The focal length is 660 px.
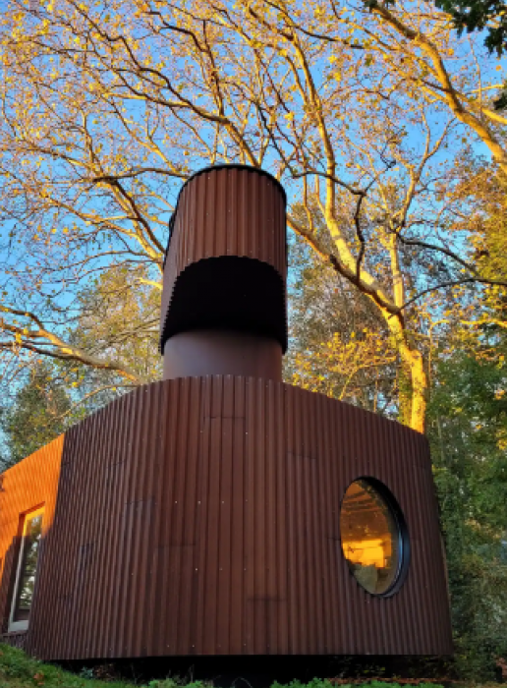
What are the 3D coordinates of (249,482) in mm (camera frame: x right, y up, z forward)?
(-45, -1455, 7076)

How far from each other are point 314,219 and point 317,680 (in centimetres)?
1430

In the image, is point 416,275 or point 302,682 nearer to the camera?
point 302,682

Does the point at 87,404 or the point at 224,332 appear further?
the point at 87,404

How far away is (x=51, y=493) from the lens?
9.27 meters

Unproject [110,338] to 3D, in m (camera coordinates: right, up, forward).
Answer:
(-3.28, 0.13, 15.25)

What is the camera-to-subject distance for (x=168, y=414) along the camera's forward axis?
733 centimetres

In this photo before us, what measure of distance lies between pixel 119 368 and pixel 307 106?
6.71 metres

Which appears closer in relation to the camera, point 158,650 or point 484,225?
point 158,650

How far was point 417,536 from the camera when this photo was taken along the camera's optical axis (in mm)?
8478

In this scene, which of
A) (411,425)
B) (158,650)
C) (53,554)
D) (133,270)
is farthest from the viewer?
(133,270)

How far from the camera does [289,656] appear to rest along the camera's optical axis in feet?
22.9

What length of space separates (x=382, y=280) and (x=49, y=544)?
36.4 ft

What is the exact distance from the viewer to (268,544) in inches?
271

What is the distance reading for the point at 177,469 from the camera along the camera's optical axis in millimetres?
7067

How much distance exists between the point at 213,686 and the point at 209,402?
2.77 metres

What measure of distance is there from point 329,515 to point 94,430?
3.07 metres

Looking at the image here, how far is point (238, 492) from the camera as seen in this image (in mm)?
7017

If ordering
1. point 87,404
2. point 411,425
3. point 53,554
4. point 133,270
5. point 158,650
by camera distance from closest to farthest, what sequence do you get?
point 158,650 < point 53,554 < point 411,425 < point 133,270 < point 87,404

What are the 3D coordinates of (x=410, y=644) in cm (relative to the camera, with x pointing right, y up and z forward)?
(181, -346, 779)

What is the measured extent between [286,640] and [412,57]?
944 centimetres

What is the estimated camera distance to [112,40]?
35.9ft

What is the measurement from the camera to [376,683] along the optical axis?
7067 millimetres
